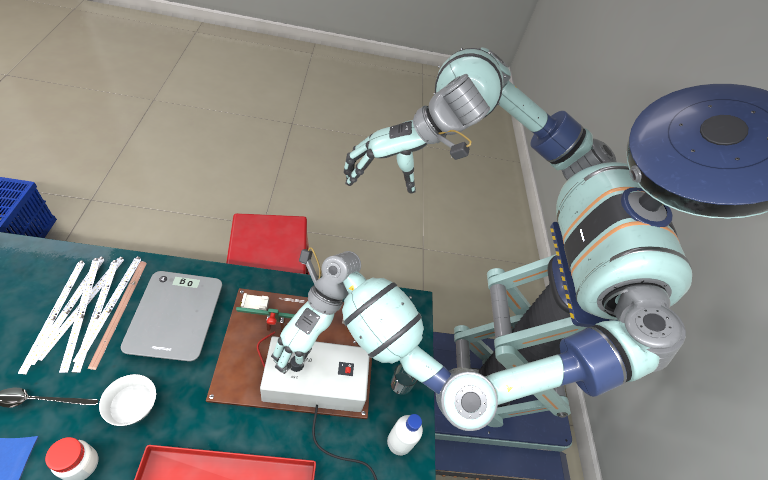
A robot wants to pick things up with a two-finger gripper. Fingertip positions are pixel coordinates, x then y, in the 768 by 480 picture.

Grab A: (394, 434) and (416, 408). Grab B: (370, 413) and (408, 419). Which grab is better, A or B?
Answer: A

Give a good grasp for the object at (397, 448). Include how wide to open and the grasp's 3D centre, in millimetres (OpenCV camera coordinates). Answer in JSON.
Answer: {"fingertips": [[392, 420], [430, 430]], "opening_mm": 78, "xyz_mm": [54, 367, 903]}

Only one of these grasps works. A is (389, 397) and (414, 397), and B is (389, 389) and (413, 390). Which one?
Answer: B

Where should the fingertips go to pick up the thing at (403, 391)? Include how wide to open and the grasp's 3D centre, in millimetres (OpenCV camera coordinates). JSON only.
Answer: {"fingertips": [[386, 383], [412, 393]], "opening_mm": 63, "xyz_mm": [36, 339, 1041]}

